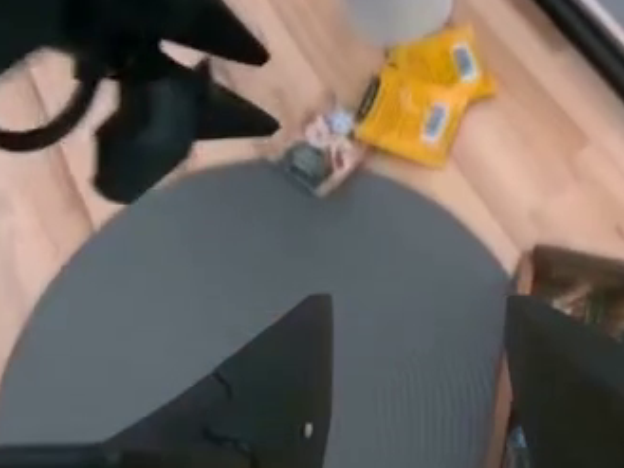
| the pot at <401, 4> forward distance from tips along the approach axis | 37.5cm |
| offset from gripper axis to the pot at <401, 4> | 1.2cm to the right, then 4.2cm up |
